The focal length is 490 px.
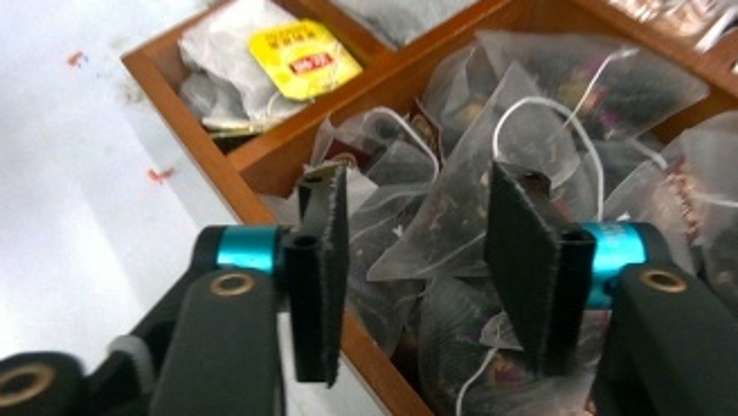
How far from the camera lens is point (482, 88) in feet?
0.475

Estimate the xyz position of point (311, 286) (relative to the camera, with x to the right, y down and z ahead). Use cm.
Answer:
(-0.9, 1.3, 8.0)

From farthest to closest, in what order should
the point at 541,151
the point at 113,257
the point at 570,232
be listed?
the point at 113,257, the point at 541,151, the point at 570,232

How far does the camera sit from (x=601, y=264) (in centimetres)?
7.8

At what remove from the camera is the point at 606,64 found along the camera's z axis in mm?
143

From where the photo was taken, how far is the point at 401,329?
4.69 inches

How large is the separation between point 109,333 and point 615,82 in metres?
0.182

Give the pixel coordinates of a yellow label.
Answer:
(304, 57)

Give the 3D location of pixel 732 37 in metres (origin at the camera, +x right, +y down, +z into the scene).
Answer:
(0.107, -0.050, 0.143)

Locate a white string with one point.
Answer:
(433, 163)

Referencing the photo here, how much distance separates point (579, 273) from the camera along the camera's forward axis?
0.254ft

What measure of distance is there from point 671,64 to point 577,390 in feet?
0.328

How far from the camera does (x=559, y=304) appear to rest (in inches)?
3.14

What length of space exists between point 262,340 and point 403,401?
48mm

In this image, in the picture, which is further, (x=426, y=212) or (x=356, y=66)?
(x=356, y=66)

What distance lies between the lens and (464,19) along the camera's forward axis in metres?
0.158

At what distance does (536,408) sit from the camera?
0.329ft

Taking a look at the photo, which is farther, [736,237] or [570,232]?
[736,237]

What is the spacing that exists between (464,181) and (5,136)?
0.703ft
